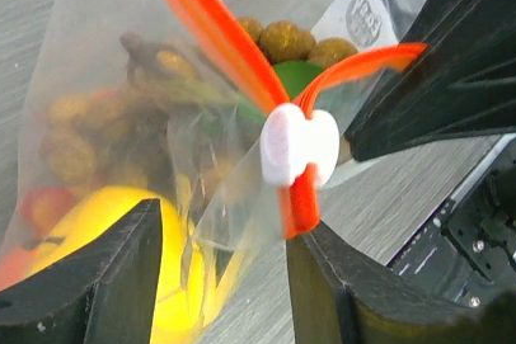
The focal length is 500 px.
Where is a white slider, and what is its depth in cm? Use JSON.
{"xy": [295, 141], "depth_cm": 9.7}
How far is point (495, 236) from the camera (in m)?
0.486
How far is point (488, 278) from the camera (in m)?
0.466
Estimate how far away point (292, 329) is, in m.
0.373
